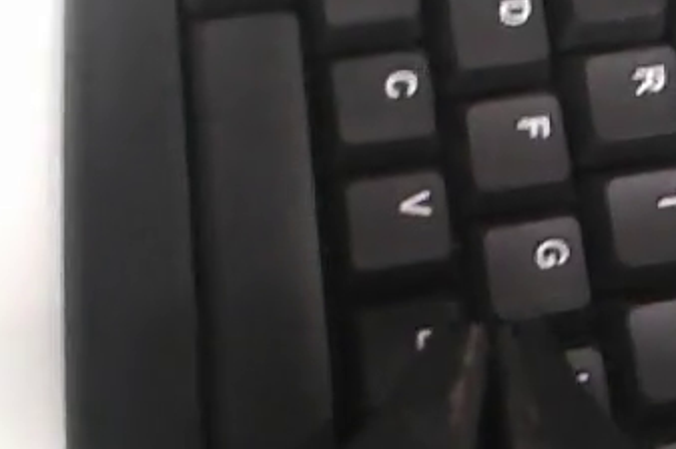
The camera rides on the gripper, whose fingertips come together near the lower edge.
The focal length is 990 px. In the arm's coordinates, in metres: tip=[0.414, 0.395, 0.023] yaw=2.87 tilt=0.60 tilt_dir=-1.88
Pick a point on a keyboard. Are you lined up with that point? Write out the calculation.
Keyboard: at (570, 27)
Spot straight below the gripper: (483, 442)
Gap right in the picture: about 0.013 m
Gap up in the picture: about 0.063 m
Picture right, in the arm's axes = (cos(yaw), sin(yaw)) = (cos(2.87), sin(2.87)) = (-0.963, 0.268)
Picture up, in the arm's axes = (-sin(yaw), cos(yaw)) = (-0.268, -0.963)
Move = gap right * picture right + gap up * picture up = 0.013 * (-0.963, 0.268) + 0.063 * (-0.268, -0.963) = (-0.029, -0.057) m
Target = tip + move = (0.414, 0.395) + (-0.029, -0.057) = (0.385, 0.338) m
Length of the move = sqrt((-0.029)^2 + (-0.057)^2) = 0.064 m
Lined up (within 0.02 m)? 0.064 >= 0.02, so no
